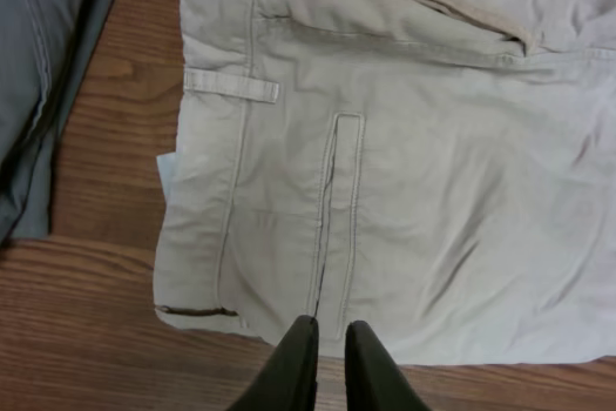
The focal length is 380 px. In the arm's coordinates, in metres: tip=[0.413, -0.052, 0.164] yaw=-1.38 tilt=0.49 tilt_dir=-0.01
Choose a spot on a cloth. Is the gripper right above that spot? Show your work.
Cloth: at (452, 197)
Spot straight below the gripper: (309, 260)
Gap right in the picture ≈ 0.090 m
Gap up in the picture ≈ 0.039 m
Picture right, in the arm's axes = (cos(yaw), sin(yaw)) = (cos(-1.38), sin(-1.38)) = (0.190, -0.982)
Picture up, in the arm's axes = (-sin(yaw), cos(yaw)) = (0.982, 0.190)
Move = gap right × picture right + gap up × picture up = 0.090 × (0.190, -0.982) + 0.039 × (0.982, 0.190) = (0.055, -0.081) m
Goal = tip + move = (0.413, -0.052) + (0.055, -0.081) = (0.468, -0.133) m
Length of the move = √(0.055² + (-0.081)²) = 0.098 m
Lined up (within 0.02 m)? 0.098 ≥ 0.02, so no
